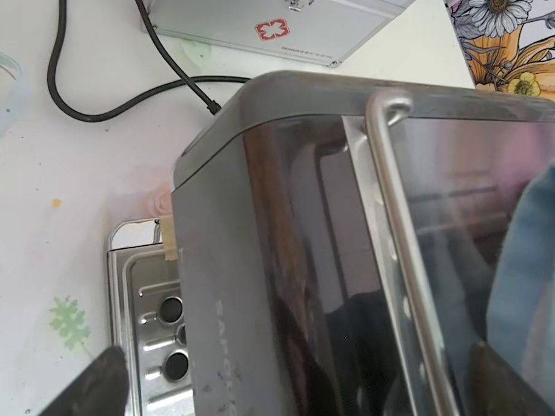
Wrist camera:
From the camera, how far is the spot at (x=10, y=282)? 12.1 inches
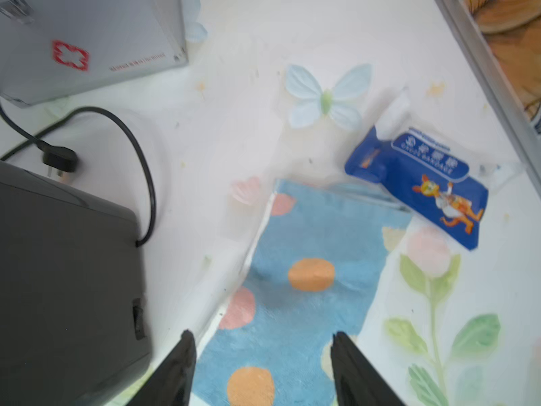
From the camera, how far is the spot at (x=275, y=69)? 12.3 inches
